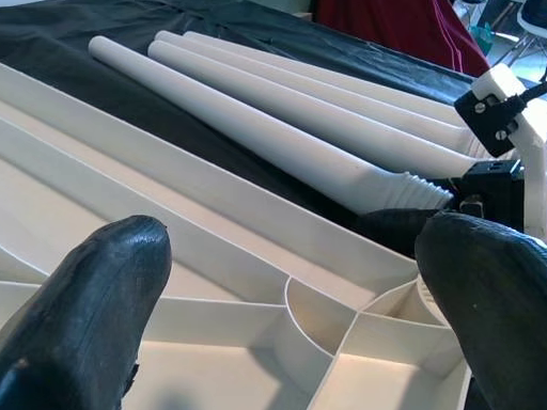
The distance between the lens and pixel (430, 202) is 26.9 cm.
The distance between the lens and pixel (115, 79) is 44.7 cm.
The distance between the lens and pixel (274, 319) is 21.2 cm.
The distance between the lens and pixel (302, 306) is 22.7 cm.
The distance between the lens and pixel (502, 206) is 25.7 cm.
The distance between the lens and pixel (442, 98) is 57.9 cm.
